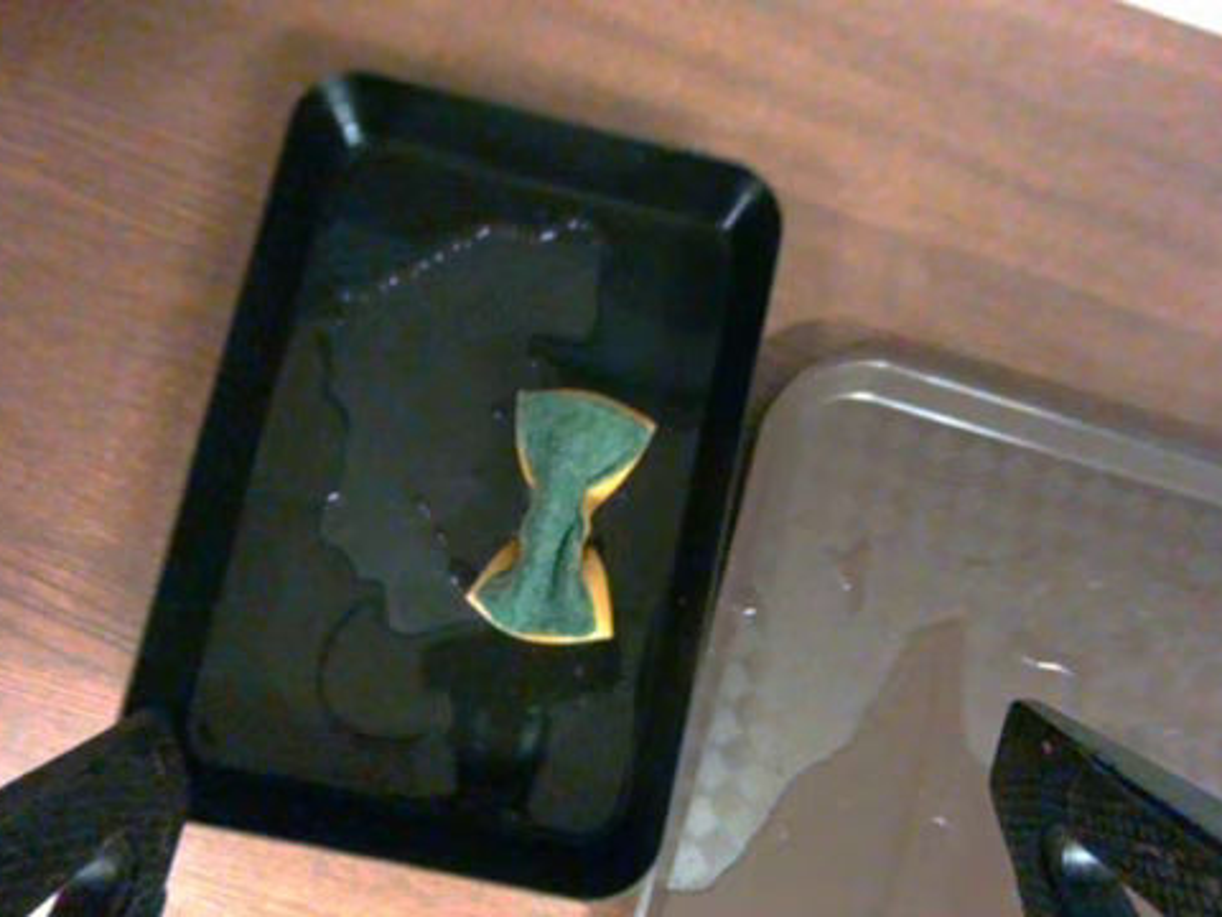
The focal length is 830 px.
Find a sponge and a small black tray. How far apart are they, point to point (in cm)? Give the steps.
Sponge: pixel (561, 513), depth ≈ 30.3 cm
Small black tray: pixel (240, 513), depth ≈ 32.1 cm
Offset across the image ≈ 12.6 cm
Depth offset = 32.1 - 30.3 = 1.8 cm
Distance = sqrt(offset across the image^2 + depth offset^2) = sqrt(12.6^2 + 1.8^2) = 12.7 cm
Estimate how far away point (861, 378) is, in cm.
34.8
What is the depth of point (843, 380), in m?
0.347
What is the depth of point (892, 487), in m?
0.346
